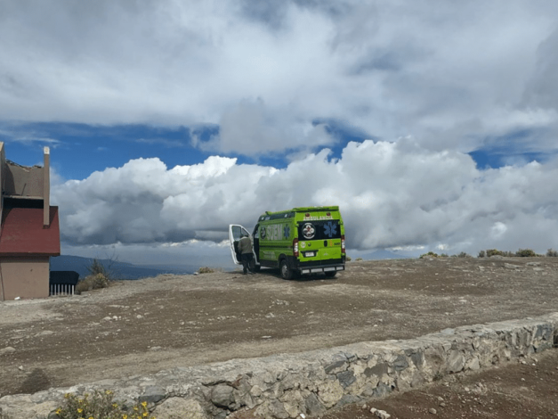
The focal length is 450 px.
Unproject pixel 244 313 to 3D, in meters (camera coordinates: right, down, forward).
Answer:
(-0.82, 2.46, 10.58)

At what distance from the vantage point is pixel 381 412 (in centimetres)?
530

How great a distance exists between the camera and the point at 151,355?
6.50 metres

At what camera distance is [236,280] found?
18485 millimetres

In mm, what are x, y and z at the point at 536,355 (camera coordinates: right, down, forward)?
(4563, 2583, 7860)

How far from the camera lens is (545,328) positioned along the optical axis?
8103 mm

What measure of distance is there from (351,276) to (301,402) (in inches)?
529

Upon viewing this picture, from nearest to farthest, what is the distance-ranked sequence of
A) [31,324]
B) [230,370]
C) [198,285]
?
1. [230,370]
2. [31,324]
3. [198,285]

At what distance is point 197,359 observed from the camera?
20.1 ft

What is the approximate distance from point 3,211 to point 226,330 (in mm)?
11735

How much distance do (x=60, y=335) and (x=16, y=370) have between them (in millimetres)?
2318

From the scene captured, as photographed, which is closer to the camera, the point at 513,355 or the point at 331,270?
the point at 513,355

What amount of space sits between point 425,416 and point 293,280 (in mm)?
12134

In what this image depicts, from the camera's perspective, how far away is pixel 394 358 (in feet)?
19.6

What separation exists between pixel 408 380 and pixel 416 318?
142 inches

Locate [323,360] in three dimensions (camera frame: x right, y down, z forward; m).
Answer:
(0.55, 1.85, 5.46)

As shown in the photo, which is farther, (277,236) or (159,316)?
(277,236)

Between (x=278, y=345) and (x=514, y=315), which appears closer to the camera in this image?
(x=278, y=345)

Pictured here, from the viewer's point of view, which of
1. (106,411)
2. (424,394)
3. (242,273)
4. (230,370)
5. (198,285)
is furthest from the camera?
(242,273)

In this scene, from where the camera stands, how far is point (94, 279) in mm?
19261

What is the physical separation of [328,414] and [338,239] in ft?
39.9

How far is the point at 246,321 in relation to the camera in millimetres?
9522

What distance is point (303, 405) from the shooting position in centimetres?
522
